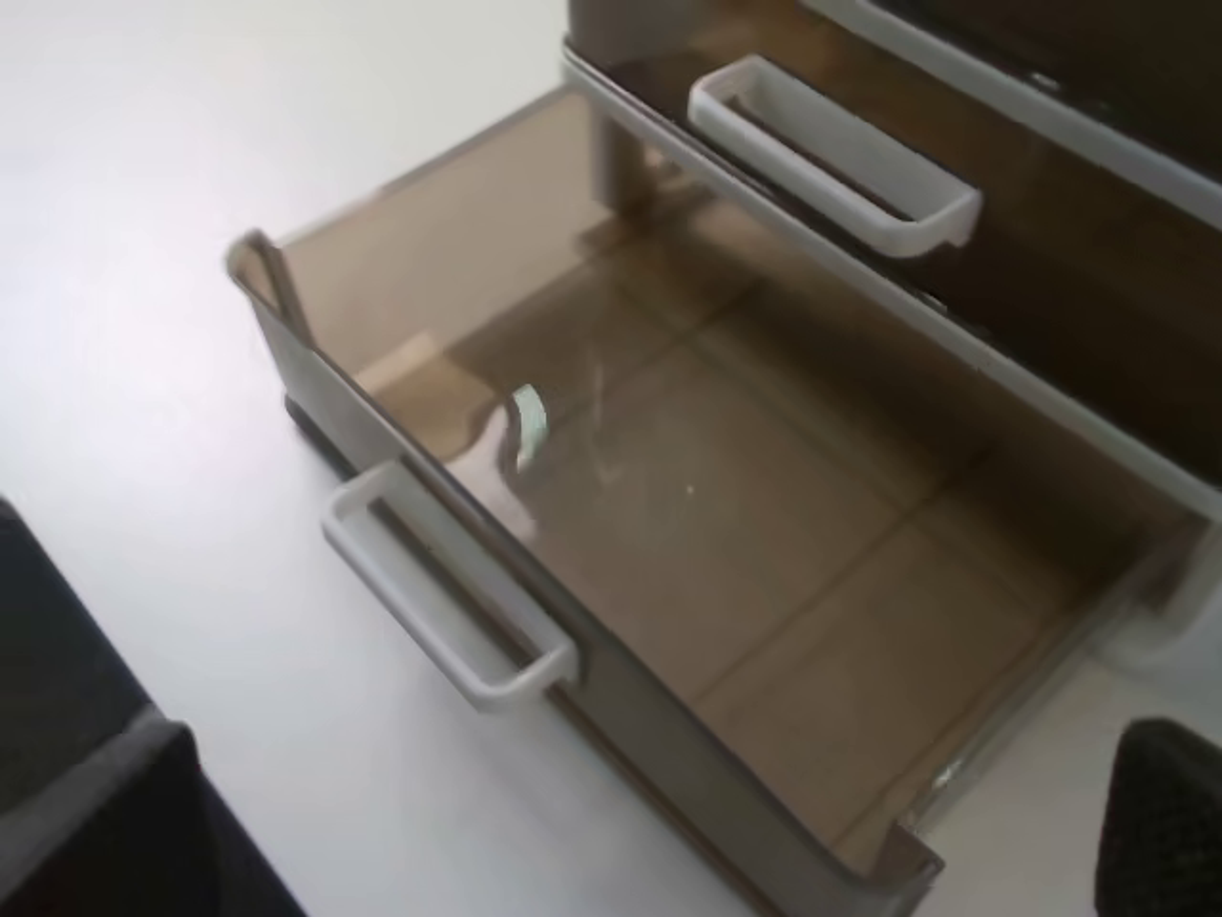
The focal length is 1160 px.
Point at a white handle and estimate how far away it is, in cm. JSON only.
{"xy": [388, 482], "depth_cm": 40.6}
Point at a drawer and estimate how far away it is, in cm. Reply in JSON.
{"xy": [812, 554], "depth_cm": 45.0}
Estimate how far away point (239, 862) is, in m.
0.376
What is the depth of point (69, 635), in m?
0.453
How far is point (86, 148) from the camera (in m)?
0.608
